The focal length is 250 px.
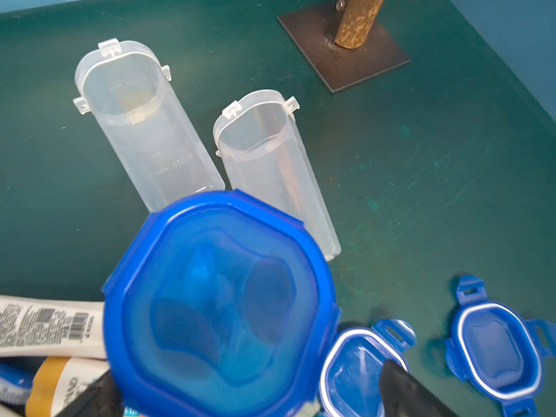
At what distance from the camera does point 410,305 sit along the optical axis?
0.260 metres

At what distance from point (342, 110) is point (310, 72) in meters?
0.065

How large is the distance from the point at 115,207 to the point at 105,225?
0.019 metres

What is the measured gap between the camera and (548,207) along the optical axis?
0.343 metres

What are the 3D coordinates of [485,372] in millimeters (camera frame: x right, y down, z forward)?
(192, 144, 248)

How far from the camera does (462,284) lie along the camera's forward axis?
0.275 metres

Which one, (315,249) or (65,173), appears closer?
(315,249)

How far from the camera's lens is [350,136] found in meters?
0.319

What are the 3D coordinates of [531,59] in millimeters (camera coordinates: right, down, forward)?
(359, -199, 416)

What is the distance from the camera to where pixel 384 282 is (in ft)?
0.861

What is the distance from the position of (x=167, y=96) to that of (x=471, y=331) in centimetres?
34.9

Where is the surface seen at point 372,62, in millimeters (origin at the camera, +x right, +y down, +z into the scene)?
(125, -184, 368)

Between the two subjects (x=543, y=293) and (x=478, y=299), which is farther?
(x=543, y=293)

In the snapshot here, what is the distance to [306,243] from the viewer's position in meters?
0.094

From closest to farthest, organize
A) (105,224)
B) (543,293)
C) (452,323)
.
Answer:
(105,224)
(452,323)
(543,293)

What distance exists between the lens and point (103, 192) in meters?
0.232

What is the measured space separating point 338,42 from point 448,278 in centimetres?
30.3

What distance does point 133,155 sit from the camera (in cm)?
18.6

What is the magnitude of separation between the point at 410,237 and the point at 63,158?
371 millimetres

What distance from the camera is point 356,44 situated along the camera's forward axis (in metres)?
0.362

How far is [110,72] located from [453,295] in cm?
37.3

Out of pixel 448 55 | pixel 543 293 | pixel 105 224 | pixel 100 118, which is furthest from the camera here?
pixel 448 55
